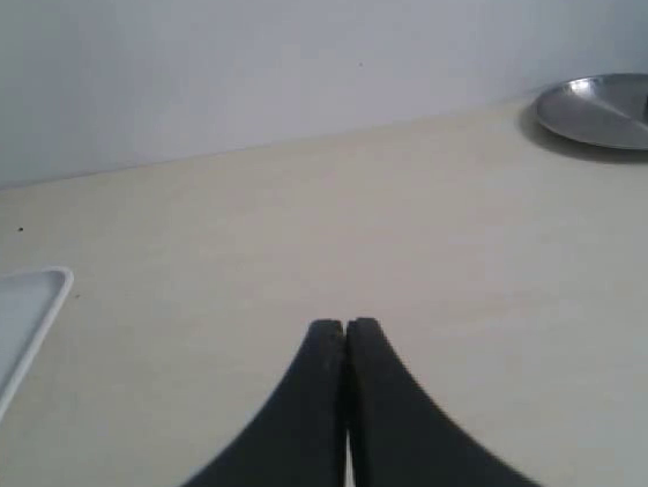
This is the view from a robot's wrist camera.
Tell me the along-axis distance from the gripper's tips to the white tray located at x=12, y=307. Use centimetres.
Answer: 30 centimetres
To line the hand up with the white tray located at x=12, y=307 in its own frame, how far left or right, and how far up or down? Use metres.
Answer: Left: 0.25 metres; down: 0.16 metres
